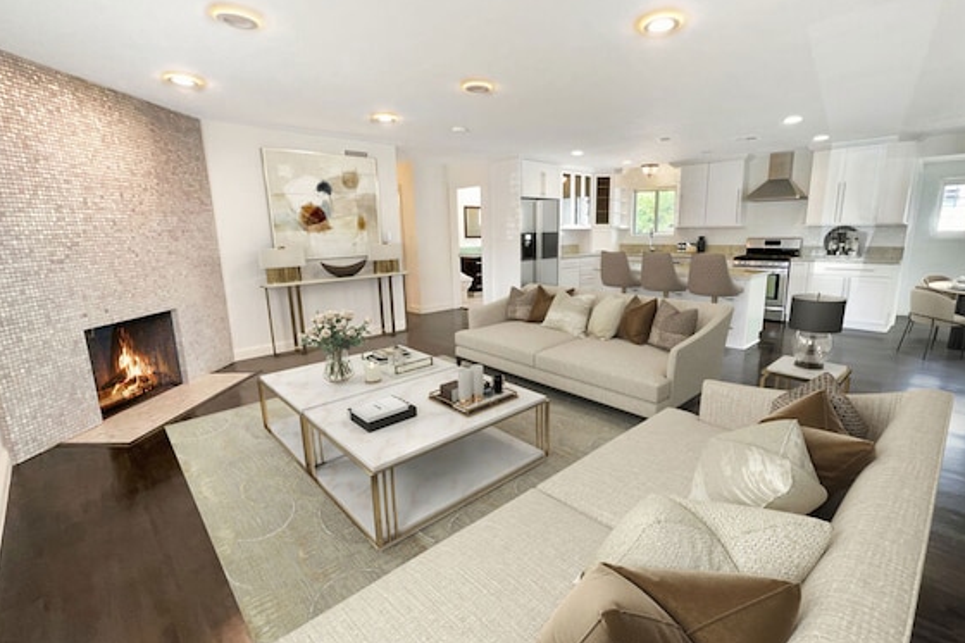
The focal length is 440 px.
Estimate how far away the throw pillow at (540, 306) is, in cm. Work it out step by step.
Endpoints: (545, 287), (531, 321)
True size ≈ 35.6 cm
Apparent size = √((545 − 531)² + (321 − 287)²) = 37 px
Depth = focal length × true size / apparent size = 440 × 35.6 / 37 = 423.4 cm
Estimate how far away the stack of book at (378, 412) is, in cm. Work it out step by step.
Endpoints: (352, 422), (410, 402)
True size ≈ 31.7 cm
Apparent size = √((410 − 352)² + (422 − 402)²) = 61 px
Depth = focal length × true size / apparent size = 440 × 31.7 / 61 = 228.7 cm
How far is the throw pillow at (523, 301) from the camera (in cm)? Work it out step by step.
Endpoints: (526, 285), (526, 321)
True size ≈ 34.8 cm
Apparent size = 321 − 285 = 36 px
Depth = focal length × true size / apparent size = 440 × 34.8 / 36 = 425.3 cm
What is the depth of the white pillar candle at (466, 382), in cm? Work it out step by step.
Endpoints: (465, 366), (465, 403)
True size ≈ 20.8 cm
Apparent size = 403 − 366 = 37 px
Depth = focal length × true size / apparent size = 440 × 20.8 / 37 = 247.4 cm
